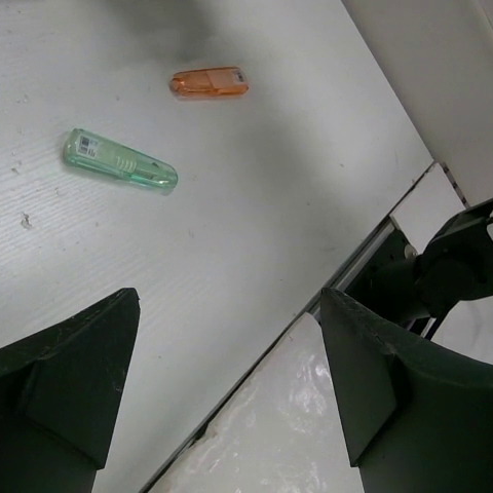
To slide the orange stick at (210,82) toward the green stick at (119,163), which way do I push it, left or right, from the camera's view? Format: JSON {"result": "left"}
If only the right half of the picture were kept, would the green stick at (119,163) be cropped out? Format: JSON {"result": "yes"}
